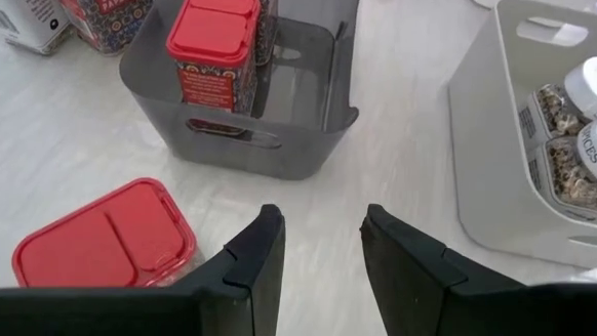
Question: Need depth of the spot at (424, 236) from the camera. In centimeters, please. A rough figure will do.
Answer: Roughly 8 centimeters.

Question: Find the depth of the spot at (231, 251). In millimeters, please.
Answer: Roughly 73 millimeters.

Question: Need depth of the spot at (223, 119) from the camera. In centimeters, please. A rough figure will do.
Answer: Roughly 19 centimeters.

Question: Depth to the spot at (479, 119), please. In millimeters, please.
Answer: Roughly 254 millimeters.

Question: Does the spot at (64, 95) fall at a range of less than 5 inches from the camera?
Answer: No.

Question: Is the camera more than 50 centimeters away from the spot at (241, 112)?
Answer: No.

